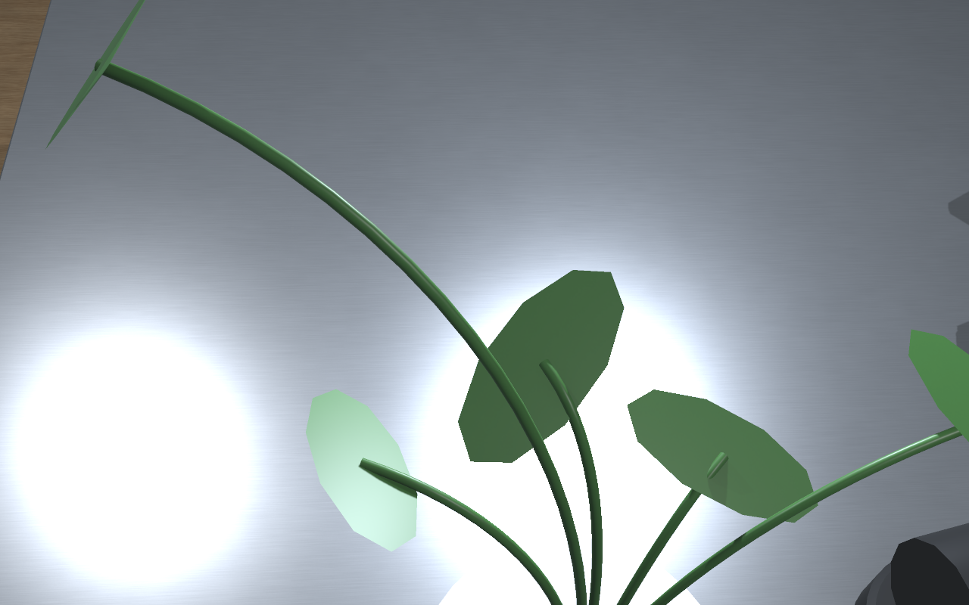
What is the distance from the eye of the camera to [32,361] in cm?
70.9

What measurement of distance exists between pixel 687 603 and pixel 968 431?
0.173 m

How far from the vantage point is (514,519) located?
0.662 meters

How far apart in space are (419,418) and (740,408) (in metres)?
0.222

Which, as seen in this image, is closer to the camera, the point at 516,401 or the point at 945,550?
the point at 516,401

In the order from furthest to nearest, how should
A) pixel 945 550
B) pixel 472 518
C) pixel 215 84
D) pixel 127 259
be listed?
pixel 215 84, pixel 127 259, pixel 945 550, pixel 472 518

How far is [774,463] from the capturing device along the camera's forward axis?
402mm

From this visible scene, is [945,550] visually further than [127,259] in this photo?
No

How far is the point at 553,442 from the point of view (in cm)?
69.8

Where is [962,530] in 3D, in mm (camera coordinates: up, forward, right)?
(-119, 549, 250)

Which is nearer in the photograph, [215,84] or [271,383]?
[271,383]

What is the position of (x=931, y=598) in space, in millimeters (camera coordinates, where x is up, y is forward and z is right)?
(-154, 546, 233)

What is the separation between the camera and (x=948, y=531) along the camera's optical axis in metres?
0.551

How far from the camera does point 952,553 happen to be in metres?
0.529

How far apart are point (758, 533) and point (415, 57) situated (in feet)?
2.094

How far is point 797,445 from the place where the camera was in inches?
27.90

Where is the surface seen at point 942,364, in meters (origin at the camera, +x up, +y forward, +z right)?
(-0.023, 0.394, 0.172)

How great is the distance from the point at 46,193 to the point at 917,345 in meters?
0.649

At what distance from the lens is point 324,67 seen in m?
0.907

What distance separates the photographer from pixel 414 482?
36.6 centimetres

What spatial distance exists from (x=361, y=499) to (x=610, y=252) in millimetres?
482

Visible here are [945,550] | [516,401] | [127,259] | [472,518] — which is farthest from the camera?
[127,259]

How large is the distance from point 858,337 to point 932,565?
256 millimetres
